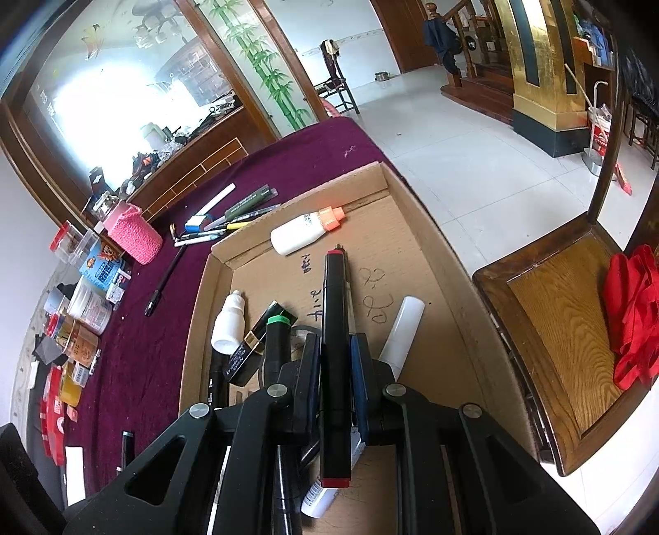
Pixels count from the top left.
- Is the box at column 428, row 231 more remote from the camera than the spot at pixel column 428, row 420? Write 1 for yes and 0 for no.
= 1
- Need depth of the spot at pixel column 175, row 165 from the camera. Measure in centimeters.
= 91
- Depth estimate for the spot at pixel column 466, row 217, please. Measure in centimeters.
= 113
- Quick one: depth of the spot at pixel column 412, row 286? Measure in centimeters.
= 16
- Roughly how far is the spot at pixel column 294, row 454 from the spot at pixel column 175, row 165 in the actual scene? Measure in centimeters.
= 123
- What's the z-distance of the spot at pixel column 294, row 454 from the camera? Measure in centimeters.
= 11
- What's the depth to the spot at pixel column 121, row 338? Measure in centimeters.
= 33
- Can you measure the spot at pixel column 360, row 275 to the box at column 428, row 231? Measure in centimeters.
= 6
